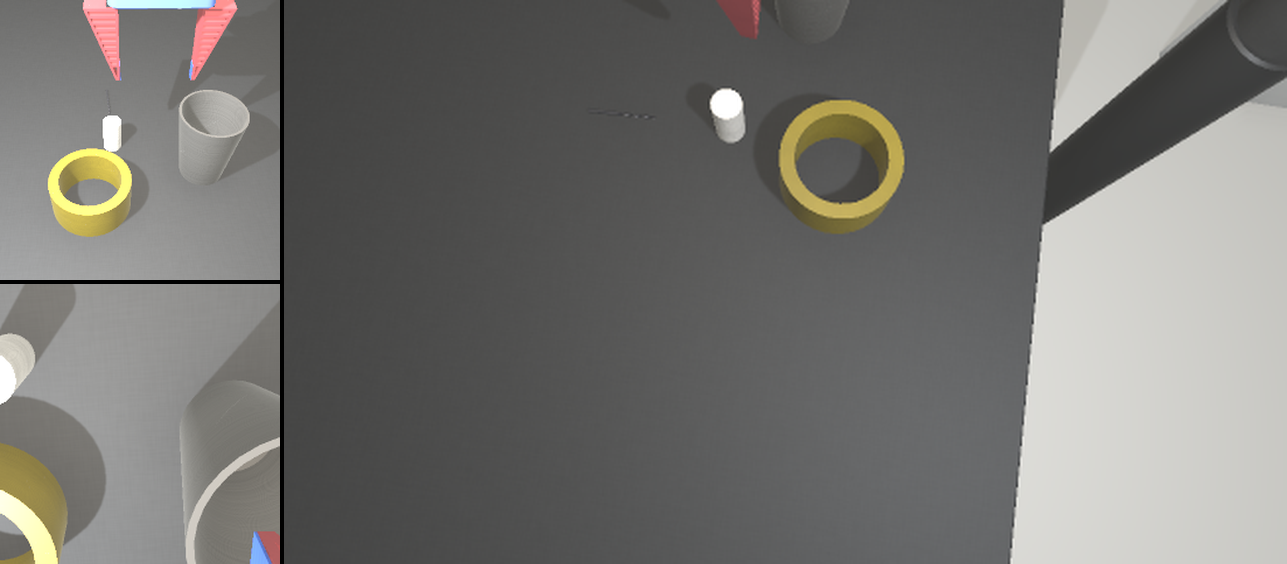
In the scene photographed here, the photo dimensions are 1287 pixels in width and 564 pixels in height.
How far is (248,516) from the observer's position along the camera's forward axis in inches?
8.72

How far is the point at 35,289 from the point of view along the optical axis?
0.218 m

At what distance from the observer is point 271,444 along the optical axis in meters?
0.136

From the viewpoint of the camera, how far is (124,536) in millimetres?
276

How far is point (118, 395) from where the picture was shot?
241 millimetres
